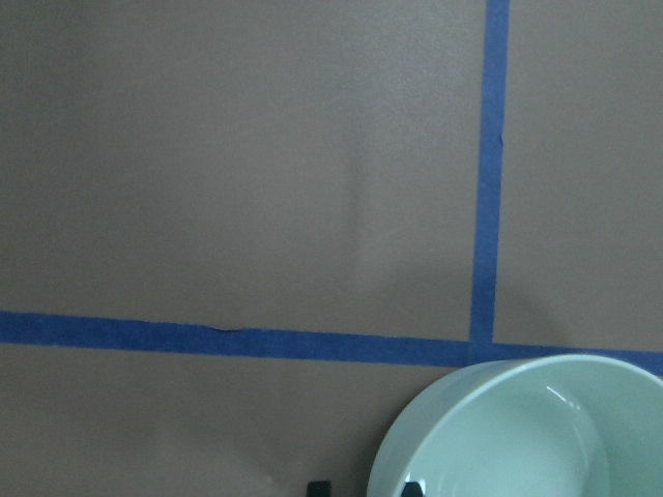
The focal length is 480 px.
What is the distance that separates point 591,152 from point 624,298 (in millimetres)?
60

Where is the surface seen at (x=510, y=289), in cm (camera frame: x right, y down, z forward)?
(6.8, 1.5, 18.3)

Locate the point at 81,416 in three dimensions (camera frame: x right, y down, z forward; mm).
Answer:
(-80, 53, 154)

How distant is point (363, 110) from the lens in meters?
0.17

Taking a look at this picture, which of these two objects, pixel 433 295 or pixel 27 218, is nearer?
pixel 27 218

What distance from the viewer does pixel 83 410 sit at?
15.4 centimetres

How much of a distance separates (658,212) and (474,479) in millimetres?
131

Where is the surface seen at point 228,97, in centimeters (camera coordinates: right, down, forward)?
(-3.6, -5.3, 16.6)

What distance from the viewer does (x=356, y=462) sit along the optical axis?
17.1 cm

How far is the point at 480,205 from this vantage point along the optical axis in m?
0.18

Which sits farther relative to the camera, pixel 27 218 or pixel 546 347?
pixel 546 347

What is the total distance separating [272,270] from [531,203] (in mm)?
103

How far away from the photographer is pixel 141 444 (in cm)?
15.7

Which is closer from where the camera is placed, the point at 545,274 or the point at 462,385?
the point at 462,385

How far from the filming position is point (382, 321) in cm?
17.4

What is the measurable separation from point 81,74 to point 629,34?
211 millimetres

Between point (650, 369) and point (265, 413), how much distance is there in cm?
15.6

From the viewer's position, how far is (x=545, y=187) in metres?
0.19

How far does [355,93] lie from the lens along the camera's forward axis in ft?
0.57

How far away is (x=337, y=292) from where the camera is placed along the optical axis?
171 millimetres

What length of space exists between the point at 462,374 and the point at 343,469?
0.05 m
